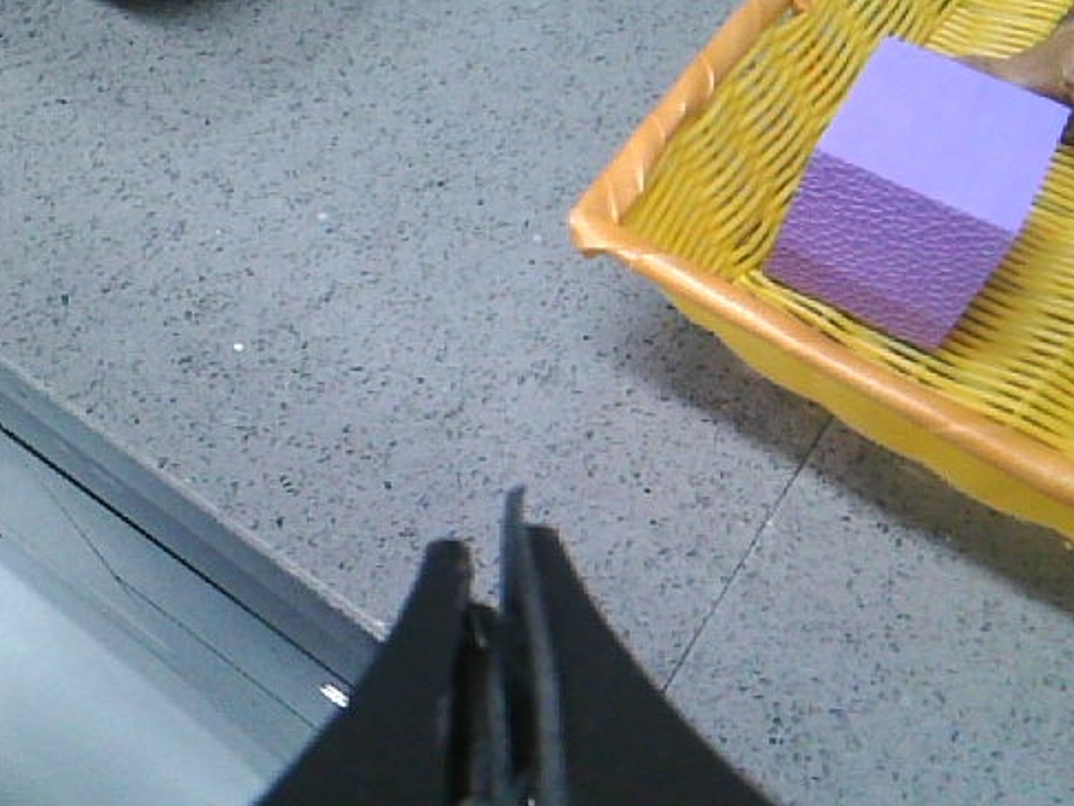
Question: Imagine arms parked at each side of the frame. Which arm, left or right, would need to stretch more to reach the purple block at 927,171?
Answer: left

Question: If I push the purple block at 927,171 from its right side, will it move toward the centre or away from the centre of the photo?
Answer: toward the centre

